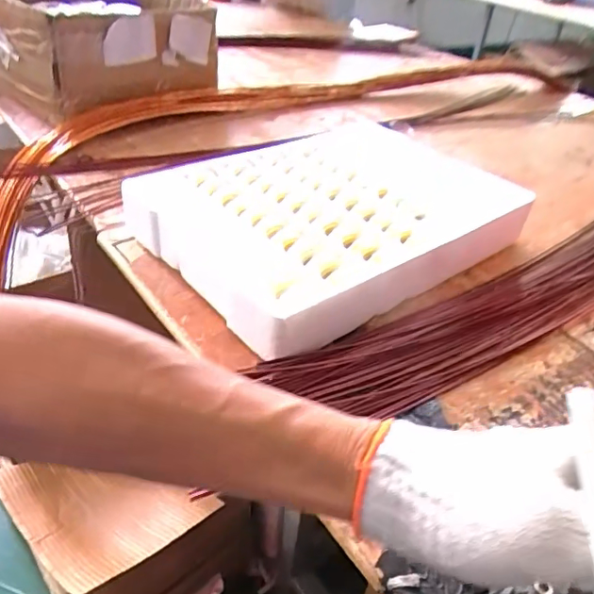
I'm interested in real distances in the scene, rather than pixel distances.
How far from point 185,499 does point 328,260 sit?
1.671 ft

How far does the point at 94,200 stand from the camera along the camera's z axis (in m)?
0.69

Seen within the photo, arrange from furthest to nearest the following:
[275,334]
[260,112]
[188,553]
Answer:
[260,112], [188,553], [275,334]

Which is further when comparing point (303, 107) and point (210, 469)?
point (303, 107)

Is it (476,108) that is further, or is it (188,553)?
(476,108)

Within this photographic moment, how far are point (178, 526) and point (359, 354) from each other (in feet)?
1.51

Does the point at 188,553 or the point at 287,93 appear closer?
the point at 188,553

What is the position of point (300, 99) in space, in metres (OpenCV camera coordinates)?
(0.007, -0.399, 1.073)

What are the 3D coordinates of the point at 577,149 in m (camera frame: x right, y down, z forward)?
(0.512, -0.269, 0.969)

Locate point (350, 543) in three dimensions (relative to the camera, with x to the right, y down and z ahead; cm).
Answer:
(3.6, 16.7, 36.1)

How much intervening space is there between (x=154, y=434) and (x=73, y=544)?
0.65 meters

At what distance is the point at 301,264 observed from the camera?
20.57 inches

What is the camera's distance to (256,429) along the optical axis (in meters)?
0.24

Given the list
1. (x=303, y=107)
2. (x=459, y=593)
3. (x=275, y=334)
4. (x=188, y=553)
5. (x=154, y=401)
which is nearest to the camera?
(x=154, y=401)

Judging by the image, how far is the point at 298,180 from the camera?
64.3cm

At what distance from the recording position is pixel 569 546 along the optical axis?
0.559 ft

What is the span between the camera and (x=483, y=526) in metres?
0.19

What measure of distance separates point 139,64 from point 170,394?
81.5 cm

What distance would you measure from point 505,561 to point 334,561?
2.782 ft

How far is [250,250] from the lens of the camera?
1.898 feet

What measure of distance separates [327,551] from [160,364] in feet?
2.65

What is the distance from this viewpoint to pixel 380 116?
3.520ft

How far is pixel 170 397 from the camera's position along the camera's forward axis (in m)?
0.24
